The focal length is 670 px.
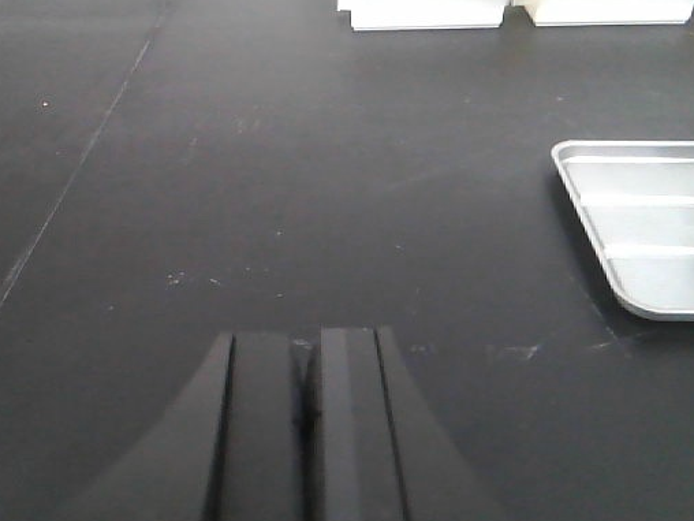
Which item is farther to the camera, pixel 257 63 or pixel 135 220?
pixel 257 63

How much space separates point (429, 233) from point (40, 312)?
0.644ft

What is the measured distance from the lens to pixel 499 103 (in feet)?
1.56

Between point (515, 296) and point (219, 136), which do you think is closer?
point (515, 296)

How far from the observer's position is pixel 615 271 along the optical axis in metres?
0.33

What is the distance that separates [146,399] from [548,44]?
43.8cm

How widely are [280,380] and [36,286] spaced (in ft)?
0.86

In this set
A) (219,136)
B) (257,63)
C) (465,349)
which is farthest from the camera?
(257,63)

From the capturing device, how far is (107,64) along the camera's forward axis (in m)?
0.52

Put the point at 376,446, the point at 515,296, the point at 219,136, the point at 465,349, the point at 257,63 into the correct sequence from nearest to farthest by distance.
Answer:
the point at 376,446
the point at 465,349
the point at 515,296
the point at 219,136
the point at 257,63

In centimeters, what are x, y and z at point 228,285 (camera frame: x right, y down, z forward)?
(-5.7, 1.2, 32.6)

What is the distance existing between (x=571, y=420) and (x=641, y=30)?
1.402 ft

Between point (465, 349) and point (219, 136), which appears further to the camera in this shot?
point (219, 136)

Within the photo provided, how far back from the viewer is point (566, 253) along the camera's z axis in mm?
348

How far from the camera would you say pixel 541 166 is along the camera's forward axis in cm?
41.1

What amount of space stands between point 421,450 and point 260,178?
12.88 inches

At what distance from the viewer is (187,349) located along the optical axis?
296mm

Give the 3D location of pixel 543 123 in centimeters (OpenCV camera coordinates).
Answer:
(12.9, -9.1, 45.3)

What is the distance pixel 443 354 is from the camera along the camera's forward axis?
296 mm

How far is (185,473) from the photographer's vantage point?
78 mm

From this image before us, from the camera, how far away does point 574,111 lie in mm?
465

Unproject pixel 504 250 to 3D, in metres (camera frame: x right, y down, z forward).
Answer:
(0.080, -0.005, 0.350)

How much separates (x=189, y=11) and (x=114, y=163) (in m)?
0.28
